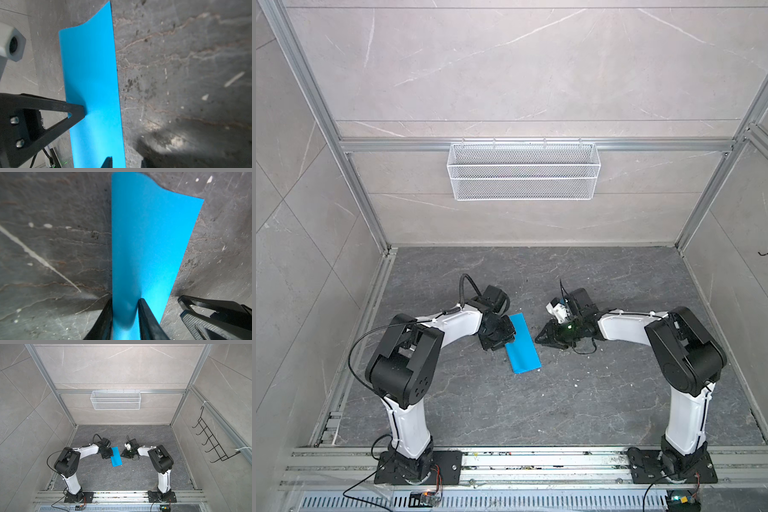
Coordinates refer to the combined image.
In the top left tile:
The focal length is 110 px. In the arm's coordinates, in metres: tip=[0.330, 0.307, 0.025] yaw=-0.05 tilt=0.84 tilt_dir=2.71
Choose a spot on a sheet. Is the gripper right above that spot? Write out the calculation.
Sheet: at (91, 66)
Going straight down, the gripper lands at: (136, 155)
Error right in the image ≈ -0.061 m
Error up in the image ≈ 0.075 m
Image right, in the arm's axes = (cos(yaw), sin(yaw)) = (cos(-0.05), sin(-0.05)) = (0.999, -0.050)
Image up, in the arm's axes = (-sin(yaw), cos(yaw)) = (0.050, 0.999)
Move = error right · image right + error up · image up = -0.061 · (0.999, -0.050) + 0.075 · (0.050, 0.999) = (-0.057, 0.078) m
Goal = tip + move = (0.330, 0.307) + (-0.057, 0.078) = (0.273, 0.385) m
Distance to move = √((-0.057)² + 0.078²) = 0.097 m
Lined up (within 0.02 m)? 0.097 ≥ 0.02, so no
